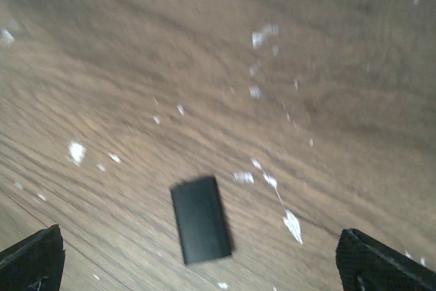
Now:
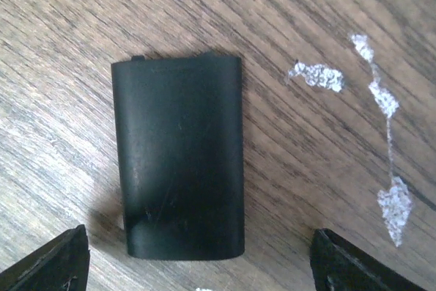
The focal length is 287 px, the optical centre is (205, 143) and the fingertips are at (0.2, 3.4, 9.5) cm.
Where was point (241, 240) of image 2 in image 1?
[229, 248]
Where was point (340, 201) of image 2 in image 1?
[268, 226]
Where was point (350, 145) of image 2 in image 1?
[264, 201]
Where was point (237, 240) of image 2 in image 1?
[226, 249]
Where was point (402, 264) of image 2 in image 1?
[306, 252]
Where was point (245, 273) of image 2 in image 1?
[239, 271]
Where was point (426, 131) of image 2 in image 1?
[292, 190]
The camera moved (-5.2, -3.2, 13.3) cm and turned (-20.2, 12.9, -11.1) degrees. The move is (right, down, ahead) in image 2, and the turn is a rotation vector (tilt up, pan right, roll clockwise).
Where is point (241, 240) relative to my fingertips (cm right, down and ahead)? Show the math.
In image 1: (229, 248)
Lens distortion: small
Corrected for the turn = (229, 248) rotated by (20.2, -12.9, 11.1) degrees = (154, 140)
Disparity in y = 140 - 240 = -100 px
Pixels from centre = 140 - 143 = -3 px
Depth = (focal length * move down - pixels from centre * move ahead) / disparity = (287 * (-3.2) - (-3) * 13.3) / (-100) = (-918.4 - (-39.9)) / (-100) = -878.5 / (-100) = 8.8 cm
Right of the camera = (x - centre x) * depth / focal length = (241 - 205) * 8.8 / 287 = 1.1 cm
Down from the camera = (y - centre y) * depth / focal length = (240 - 143) * 8.8 / 287 = 3.0 cm
From the fingertips = (right, down, depth) - fingertips = (1.1, 3.0, 8.8) - (0.2, 3.4, 9.5) = (0.9, -0.4, -0.7) cm
Would the fingertips close on that exact spot? yes
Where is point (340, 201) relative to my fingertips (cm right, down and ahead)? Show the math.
In image 1: (268, 226)
Lens distortion: small
Corrected for the turn = (268, 226) rotated by (20.2, -12.9, 11.1) degrees = (194, 126)
Disparity in x = 194 - 340 = -146 px
Pixels from centre = 194 - 205 = -11 px
Depth = (focal length * move right - pixels from centre * move ahead) / disparity = (287 * (-5.2) - (-11) * 13.3) / (-146) = (-1492.4 - (-146.3)) / (-146) = -1346.1 / (-146) = 9.2 cm
Right of the camera = (x - centre x) * depth / focal length = (340 - 205) * 9.2 / 287 = 4.3 cm
Down from the camera = (y - centre y) * depth / focal length = (201 - 143) * 9.2 / 287 = 1.9 cm
From the fingertips = (right, down, depth) - fingertips = (4.3, 1.9, 9.2) - (0.2, 3.4, 9.5) = (4.1, -1.5, -0.3) cm
Would the fingertips close on that exact spot? maybe
